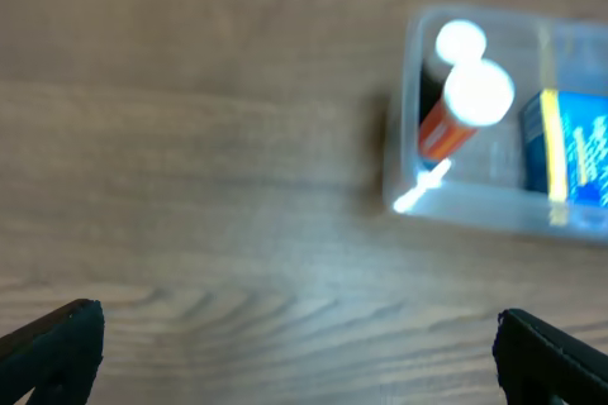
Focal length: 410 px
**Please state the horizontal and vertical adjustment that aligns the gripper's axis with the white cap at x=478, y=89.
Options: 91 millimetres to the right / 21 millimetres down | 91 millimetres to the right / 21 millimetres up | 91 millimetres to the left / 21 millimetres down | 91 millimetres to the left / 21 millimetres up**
91 millimetres to the right / 21 millimetres up

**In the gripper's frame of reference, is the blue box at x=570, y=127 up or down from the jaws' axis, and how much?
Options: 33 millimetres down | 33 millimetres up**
33 millimetres down

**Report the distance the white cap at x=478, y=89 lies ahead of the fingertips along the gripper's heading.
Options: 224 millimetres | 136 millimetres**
136 millimetres

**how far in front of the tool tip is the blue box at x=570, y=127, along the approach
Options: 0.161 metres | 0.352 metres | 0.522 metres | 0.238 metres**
0.238 metres

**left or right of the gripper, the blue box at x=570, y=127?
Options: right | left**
right

